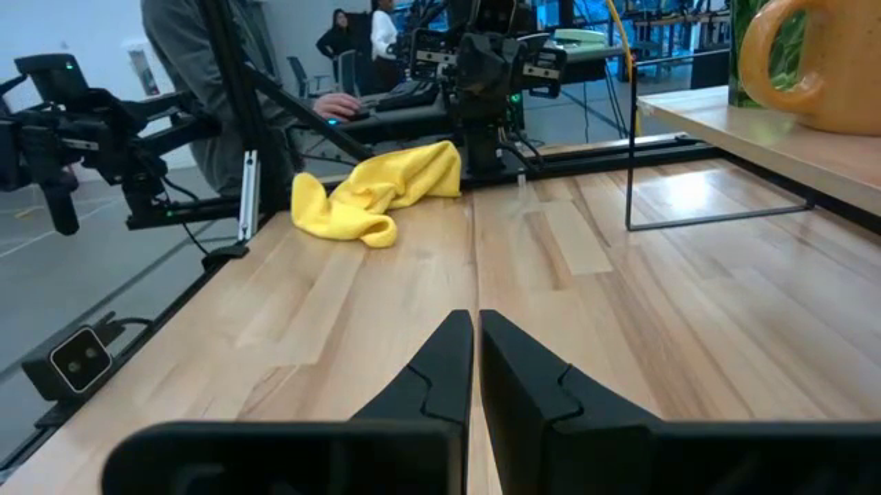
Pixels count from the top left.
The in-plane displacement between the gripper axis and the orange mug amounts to 21.6 centimetres to the right and 4.8 centimetres up.
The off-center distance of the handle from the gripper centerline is 20.1 centimetres to the right.
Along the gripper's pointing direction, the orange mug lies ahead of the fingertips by 17.5 centimetres.
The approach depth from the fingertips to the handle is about 18.2 centimetres.
